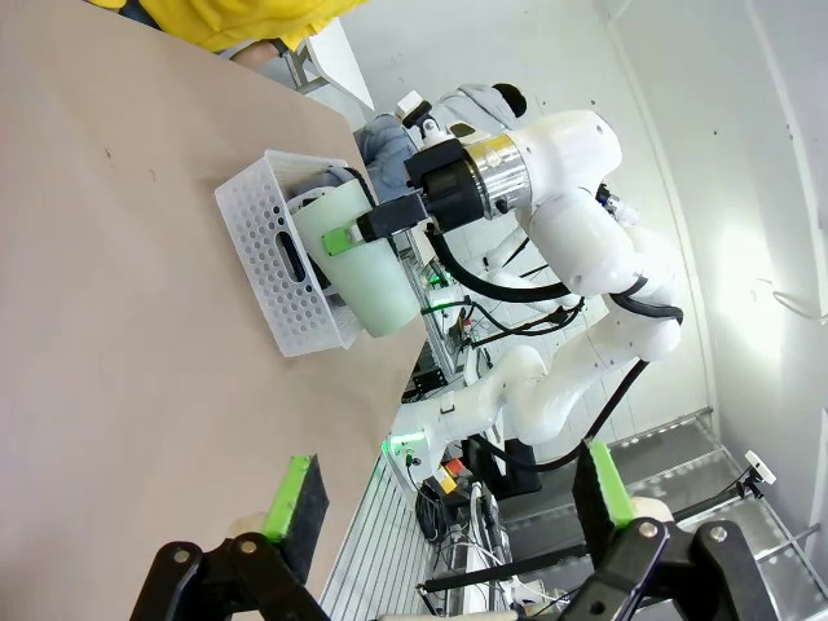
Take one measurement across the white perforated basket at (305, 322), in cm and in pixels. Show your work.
True size ≈ 21.3 cm
Edge pixels: (278, 152), (296, 354)
Apparent size = √((296 − 278)² + (354 − 152)²) = 203 px
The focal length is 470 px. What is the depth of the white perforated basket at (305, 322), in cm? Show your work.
Depth = focal length × true size ÷ apparent size = 470 × 21.3 ÷ 203 = 49.3 cm
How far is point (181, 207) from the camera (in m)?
0.386
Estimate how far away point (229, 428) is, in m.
0.363
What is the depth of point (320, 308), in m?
0.449
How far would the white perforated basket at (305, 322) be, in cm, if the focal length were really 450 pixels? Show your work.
Depth = focal length × true size ÷ apparent size = 450 × 21.3 ÷ 203 = 47.2 cm
